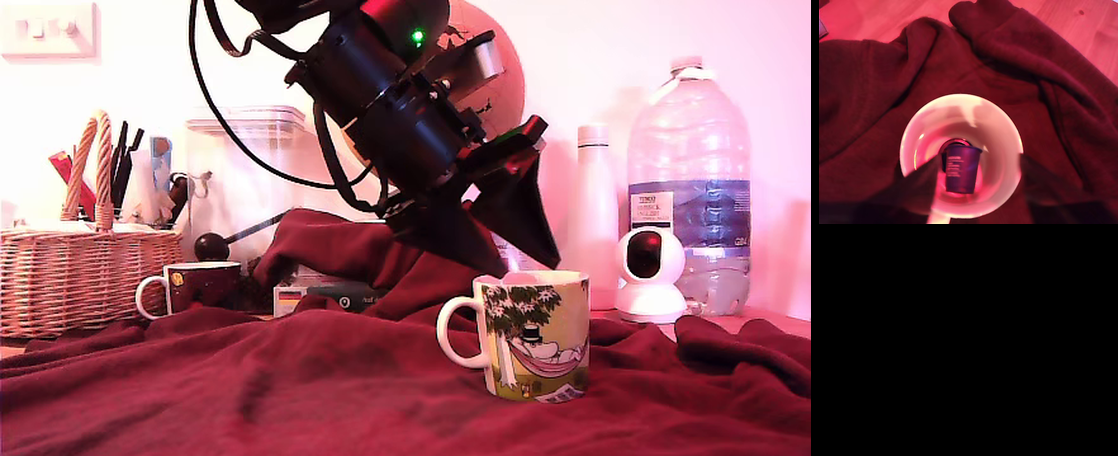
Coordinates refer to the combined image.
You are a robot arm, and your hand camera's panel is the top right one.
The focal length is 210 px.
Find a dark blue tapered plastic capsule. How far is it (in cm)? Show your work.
Position in the image: (960, 168)
Opposite edges: (959, 192), (964, 145)
Size in pixels = sqrt((964 - 959)**2 + (192 - 145)**2) = 47 px
Real size ~ 3.7 cm
Distance from the camera = focal length * real size / size in pixels = 210 * 3.7 / 47 = 16.5 cm
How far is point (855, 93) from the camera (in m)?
0.196
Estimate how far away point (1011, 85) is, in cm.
25.3
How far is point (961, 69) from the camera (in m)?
0.241
